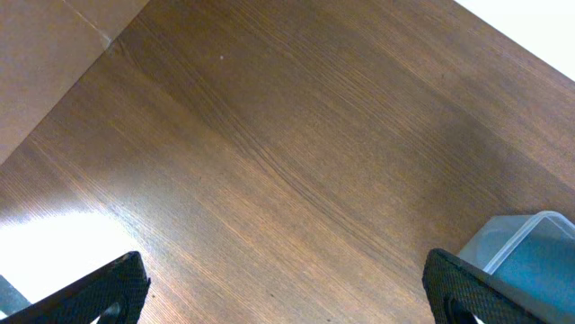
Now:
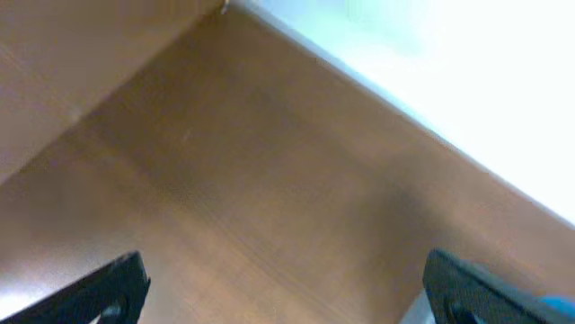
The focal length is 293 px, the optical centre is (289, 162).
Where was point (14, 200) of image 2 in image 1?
[62, 127]
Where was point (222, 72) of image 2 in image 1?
out of view
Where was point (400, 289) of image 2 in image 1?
[456, 226]
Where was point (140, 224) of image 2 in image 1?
[181, 152]
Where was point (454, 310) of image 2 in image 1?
on the gripper
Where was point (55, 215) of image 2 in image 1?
[100, 142]
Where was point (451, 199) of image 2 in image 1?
[531, 128]
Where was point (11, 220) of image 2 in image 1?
[63, 146]
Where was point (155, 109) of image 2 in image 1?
[187, 26]
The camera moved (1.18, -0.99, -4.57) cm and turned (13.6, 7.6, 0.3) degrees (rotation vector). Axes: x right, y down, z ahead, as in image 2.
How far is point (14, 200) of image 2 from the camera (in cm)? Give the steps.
Match in image 1: (62, 127)
Lens distortion: small
Corrected for the turn = (62, 127) rotated by (-13.6, -7.6, -0.3) degrees = (-8, 198)
Disparity in x = -8 - 14 = -22 px
Pixels from centre = -8 - 289 = -297 px
Depth = (focal length · move right - pixels from centre · move ahead) / disparity = (293 · 1.18 - (-297) · (-4.57)) / (-22) = (345.74 - 1357.29) / (-22) = -1011.55 / (-22) = 46.0 cm
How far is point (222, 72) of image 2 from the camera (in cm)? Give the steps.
Match in image 1: out of view, so can't triangulate
Depth ≈ 60.0 cm
